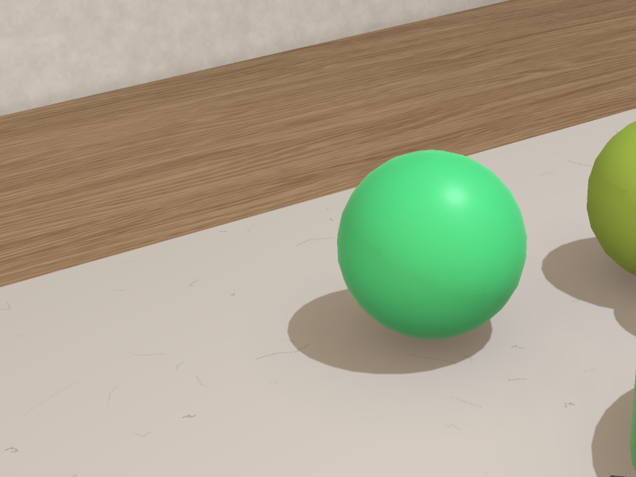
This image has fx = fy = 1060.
The distance from the camera to the spot at pixel (246, 96) minus the distance to the spot at pixel (464, 189) comes out to 3.02 meters.
The depth of the spot at pixel (424, 40) is 3.89 meters.
The camera depth at the ball near (432, 244) is 0.29 meters.
Seen from the camera, the spot at pixel (457, 241) lies at a depth of 0.29 meters.
